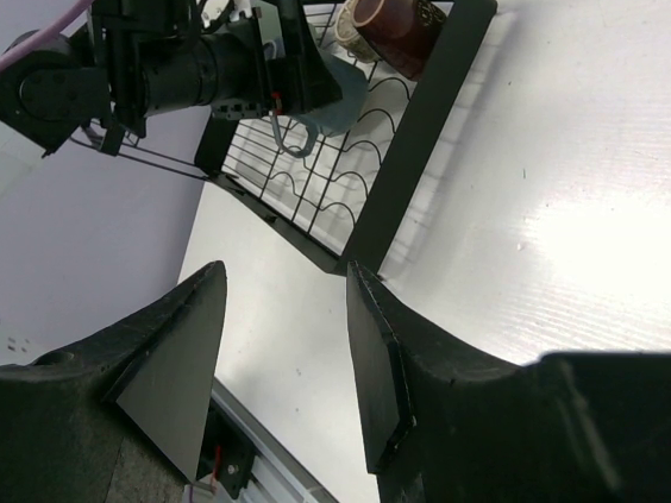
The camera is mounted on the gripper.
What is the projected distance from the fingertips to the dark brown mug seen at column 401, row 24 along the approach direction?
0.298 meters
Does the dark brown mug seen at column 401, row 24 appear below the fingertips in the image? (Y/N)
N
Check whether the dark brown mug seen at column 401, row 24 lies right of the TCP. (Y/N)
Y
